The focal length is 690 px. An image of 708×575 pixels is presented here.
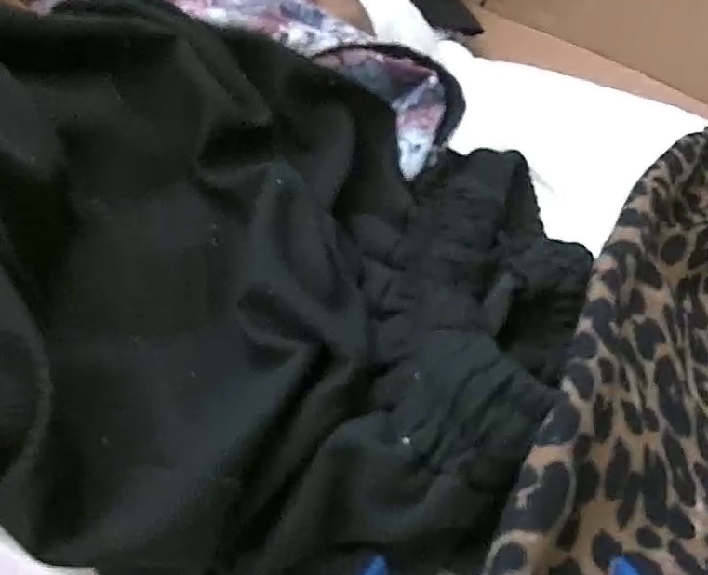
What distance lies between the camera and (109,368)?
7.78 inches

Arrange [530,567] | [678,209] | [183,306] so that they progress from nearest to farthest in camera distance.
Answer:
[530,567] < [183,306] < [678,209]

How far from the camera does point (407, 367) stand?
0.738ft

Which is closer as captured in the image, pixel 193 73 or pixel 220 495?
pixel 220 495

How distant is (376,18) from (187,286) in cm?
23.0

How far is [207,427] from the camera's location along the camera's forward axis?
0.606ft

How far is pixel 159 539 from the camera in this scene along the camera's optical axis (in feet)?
0.537

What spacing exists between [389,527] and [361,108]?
204mm

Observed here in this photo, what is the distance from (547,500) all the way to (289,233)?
131 mm

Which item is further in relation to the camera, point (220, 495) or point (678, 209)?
point (678, 209)

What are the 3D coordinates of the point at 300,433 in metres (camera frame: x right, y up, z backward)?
(-0.016, -0.041, -0.194)

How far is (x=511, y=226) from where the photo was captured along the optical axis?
312 mm

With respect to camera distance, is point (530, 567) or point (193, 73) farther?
point (193, 73)

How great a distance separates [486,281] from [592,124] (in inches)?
8.61

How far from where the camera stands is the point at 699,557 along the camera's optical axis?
0.684 ft

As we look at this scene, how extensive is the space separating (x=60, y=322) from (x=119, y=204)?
0.184 feet

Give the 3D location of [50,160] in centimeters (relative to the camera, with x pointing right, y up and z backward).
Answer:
(-10.2, 4.5, -21.2)

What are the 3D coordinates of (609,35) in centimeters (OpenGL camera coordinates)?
(20.2, 21.9, -52.5)

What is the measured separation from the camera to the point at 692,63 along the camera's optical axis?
0.513 metres

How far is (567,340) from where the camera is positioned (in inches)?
10.56

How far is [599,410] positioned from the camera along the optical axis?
191 mm

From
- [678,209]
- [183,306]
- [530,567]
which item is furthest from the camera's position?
[678,209]

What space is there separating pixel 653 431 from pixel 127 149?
219 mm
